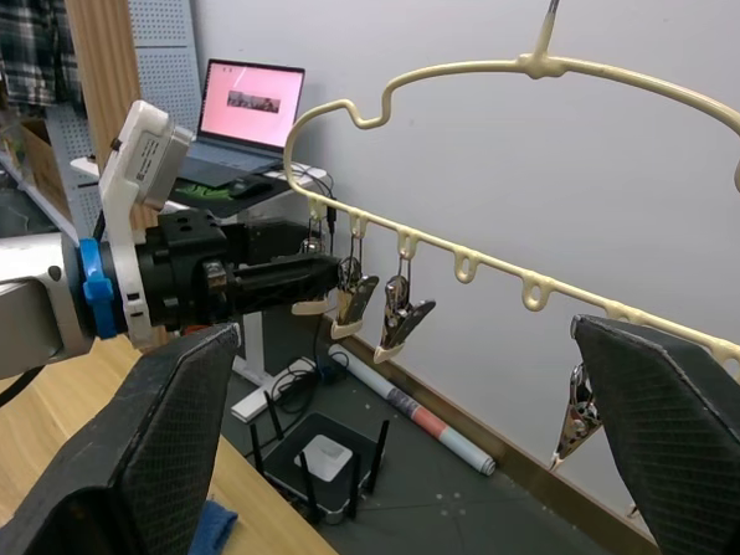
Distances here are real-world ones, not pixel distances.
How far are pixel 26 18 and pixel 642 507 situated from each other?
1.633 m

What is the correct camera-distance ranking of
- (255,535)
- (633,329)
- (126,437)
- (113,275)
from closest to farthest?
(126,437), (633,329), (113,275), (255,535)

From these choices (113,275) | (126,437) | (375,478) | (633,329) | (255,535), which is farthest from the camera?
(375,478)

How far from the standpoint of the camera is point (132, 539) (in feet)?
0.201

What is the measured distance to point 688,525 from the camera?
7.0cm

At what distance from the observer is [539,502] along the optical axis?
1074 mm

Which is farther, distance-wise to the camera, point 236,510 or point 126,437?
point 236,510

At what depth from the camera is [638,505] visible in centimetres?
8.4

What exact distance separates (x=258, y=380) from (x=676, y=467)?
128.9 cm

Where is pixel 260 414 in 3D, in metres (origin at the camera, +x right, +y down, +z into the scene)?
(-0.275, 0.342, 1.208)

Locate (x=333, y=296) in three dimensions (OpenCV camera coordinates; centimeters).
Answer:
(-2.1, 1.1, 28.2)

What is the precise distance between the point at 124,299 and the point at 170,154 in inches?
2.78

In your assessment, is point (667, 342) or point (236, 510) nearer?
point (667, 342)

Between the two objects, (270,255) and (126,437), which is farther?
(270,255)

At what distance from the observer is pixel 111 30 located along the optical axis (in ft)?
1.183

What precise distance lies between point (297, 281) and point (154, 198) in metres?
0.080

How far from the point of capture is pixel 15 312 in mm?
197

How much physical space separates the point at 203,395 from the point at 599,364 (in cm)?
7.6

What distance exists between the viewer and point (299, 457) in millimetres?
1044

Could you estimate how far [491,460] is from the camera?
1.124 metres

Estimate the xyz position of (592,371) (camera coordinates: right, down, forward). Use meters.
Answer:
(0.046, 0.020, 0.101)

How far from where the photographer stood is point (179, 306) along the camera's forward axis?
23.6 cm
